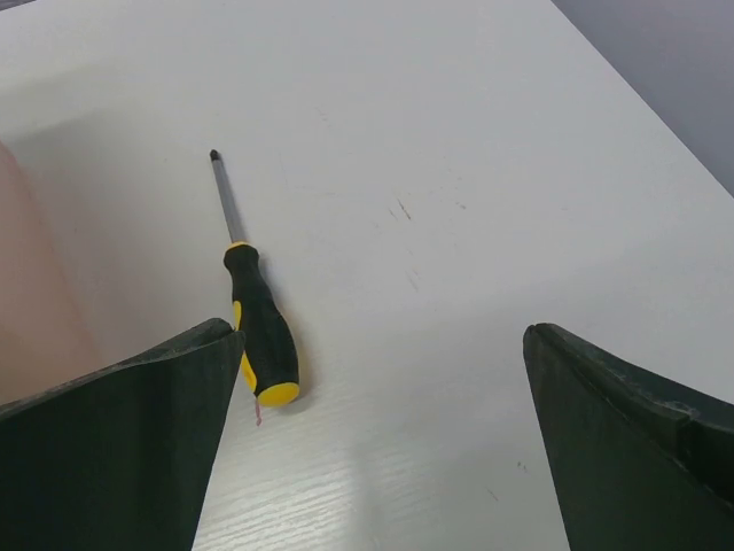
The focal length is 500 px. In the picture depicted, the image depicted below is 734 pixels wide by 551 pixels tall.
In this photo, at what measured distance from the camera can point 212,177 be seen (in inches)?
13.61

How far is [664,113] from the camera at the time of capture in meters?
0.333

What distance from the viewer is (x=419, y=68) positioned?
0.371m

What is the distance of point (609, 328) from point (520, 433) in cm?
7.4

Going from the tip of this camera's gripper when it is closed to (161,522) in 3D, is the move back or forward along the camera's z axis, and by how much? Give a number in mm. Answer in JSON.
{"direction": "back", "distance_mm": 48}

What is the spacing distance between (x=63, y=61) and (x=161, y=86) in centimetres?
11.3

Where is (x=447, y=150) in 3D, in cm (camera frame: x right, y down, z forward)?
(5.4, -8.3, 32.7)

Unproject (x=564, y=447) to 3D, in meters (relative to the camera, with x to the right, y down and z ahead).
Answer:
(0.047, 0.041, 0.115)

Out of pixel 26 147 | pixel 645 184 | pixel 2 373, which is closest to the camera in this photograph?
pixel 2 373

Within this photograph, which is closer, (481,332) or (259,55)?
(481,332)

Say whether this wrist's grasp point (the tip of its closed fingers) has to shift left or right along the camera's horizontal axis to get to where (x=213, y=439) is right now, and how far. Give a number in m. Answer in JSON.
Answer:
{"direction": "left", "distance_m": 0.045}

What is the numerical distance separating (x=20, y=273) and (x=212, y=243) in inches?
3.98

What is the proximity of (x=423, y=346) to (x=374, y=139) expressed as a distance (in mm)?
155

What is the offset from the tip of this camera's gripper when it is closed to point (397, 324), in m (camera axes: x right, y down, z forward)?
(0.013, 0.009, 0.123)

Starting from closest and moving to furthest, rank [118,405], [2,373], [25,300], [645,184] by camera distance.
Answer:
[118,405]
[2,373]
[25,300]
[645,184]

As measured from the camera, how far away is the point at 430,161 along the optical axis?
0.325 metres

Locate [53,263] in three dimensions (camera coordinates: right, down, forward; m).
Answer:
(-0.197, -0.008, 0.318)

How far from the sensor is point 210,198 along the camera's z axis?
0.336 metres

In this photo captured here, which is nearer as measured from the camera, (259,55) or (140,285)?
(140,285)

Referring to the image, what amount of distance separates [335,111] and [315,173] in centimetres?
5.8

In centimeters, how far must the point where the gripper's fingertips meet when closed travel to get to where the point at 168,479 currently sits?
6.9

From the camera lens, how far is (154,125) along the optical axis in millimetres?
381

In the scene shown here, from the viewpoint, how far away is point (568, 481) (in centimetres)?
11.4

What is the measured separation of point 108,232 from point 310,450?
0.204 m

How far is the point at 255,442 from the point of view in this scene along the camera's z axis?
0.252 meters

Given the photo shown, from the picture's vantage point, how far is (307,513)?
23.2 centimetres
